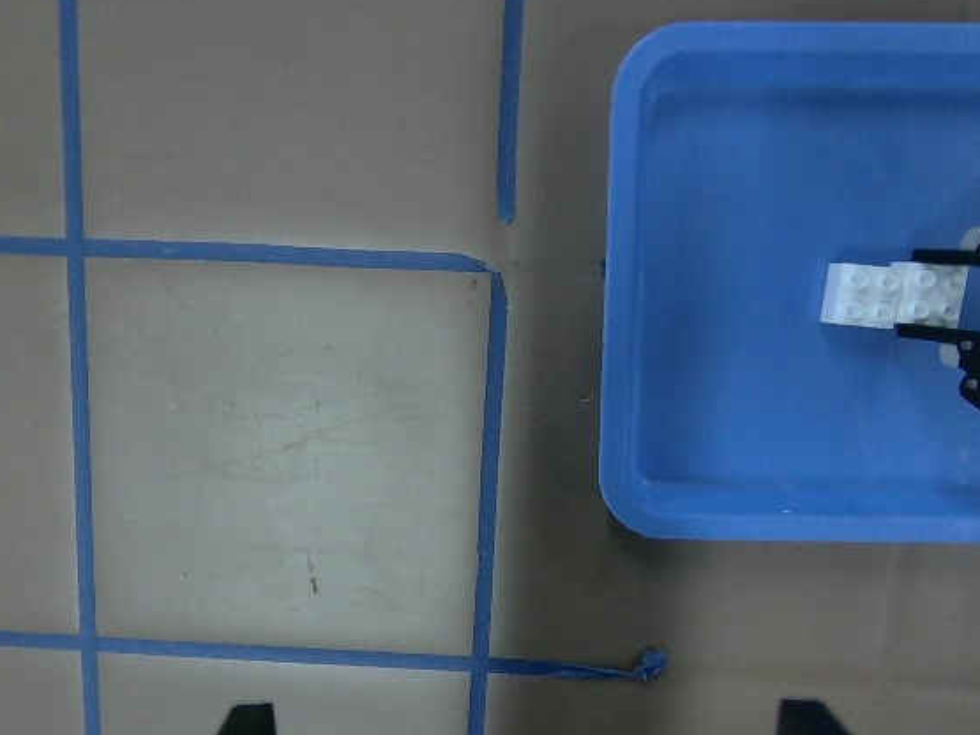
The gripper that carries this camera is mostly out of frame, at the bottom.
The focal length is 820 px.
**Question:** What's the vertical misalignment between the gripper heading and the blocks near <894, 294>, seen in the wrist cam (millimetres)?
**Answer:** To line the gripper up with the blocks near <894, 294> in its own frame, it must move 91mm up.

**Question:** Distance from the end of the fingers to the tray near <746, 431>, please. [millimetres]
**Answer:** The separation between the fingertips and the tray near <746, 431> measures 344mm.

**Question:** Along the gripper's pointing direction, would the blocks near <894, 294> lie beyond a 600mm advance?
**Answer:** no

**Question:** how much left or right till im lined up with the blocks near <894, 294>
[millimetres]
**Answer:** Centering the tool tip on the blocks near <894, 294> calls for a sideways translation of 211mm to the right.

